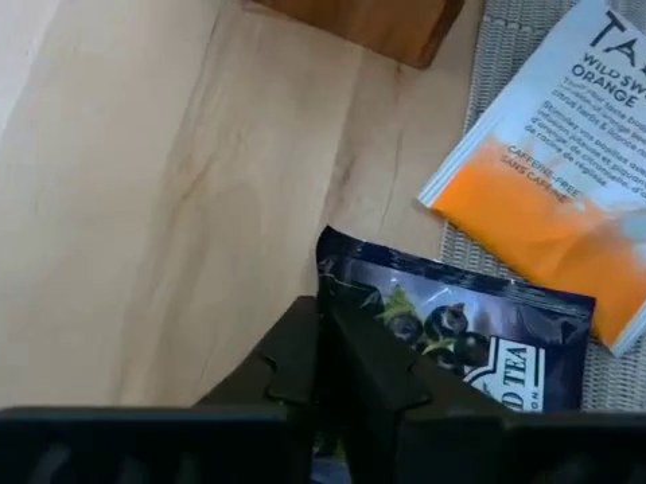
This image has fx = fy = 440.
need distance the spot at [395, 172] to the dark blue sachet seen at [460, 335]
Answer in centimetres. Estimated: 3.2 centimetres.
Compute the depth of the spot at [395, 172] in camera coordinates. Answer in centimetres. About 8.2 centimetres from the camera.
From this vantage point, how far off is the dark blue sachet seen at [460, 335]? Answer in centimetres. Roughly 8.0 centimetres.
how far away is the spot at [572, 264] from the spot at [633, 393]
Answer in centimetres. Estimated: 2.5 centimetres.
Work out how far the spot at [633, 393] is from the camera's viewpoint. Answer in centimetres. 8.1 centimetres from the camera.
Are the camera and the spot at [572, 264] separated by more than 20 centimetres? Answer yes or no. No
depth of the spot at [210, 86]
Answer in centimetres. I'd say 8.1 centimetres.
